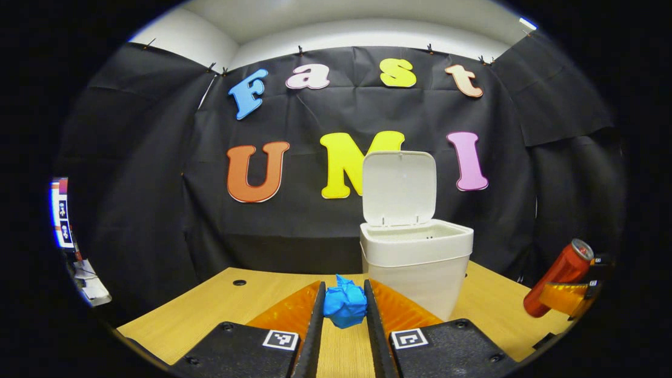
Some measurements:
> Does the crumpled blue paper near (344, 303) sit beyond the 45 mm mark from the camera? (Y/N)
Y
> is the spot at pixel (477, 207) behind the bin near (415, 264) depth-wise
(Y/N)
Y
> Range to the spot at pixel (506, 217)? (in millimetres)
586 mm
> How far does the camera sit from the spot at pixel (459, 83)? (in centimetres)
71.0 cm
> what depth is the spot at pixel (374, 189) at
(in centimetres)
43.1 cm
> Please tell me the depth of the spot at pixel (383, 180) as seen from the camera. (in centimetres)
42.9 cm
